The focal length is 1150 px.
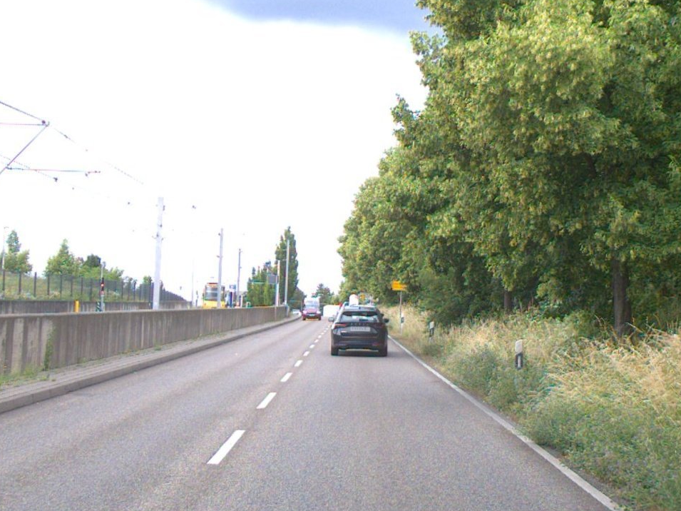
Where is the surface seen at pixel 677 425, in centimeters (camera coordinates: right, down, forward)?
(308, 148, 1038)

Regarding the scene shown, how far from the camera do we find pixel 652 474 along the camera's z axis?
28.8 feet

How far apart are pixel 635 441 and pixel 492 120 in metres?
7.06

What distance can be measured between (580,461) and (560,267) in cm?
851

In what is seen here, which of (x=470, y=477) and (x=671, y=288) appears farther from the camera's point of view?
(x=671, y=288)

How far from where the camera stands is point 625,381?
12862mm

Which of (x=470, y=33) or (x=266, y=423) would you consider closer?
(x=266, y=423)

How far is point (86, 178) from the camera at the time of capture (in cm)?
3225

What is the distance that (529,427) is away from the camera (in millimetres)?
13311

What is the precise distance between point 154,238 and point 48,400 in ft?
148

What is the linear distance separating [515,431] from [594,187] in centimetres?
471

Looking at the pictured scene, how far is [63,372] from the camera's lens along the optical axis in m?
22.0

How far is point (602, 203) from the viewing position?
54.9 ft

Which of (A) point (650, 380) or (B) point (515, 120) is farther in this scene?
(B) point (515, 120)

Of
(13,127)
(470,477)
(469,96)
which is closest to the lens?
(470,477)

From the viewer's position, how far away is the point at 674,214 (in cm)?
1649

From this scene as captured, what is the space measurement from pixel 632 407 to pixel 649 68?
740 centimetres

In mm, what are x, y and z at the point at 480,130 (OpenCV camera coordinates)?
(2132, -1806, 17584)

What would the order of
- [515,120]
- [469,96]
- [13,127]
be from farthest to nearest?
[13,127], [469,96], [515,120]

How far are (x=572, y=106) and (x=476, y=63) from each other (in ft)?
4.78

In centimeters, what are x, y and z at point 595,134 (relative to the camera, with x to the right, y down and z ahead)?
(343, -155, 1545)

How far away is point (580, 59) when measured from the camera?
14773 mm

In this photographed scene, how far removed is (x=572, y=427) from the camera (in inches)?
447
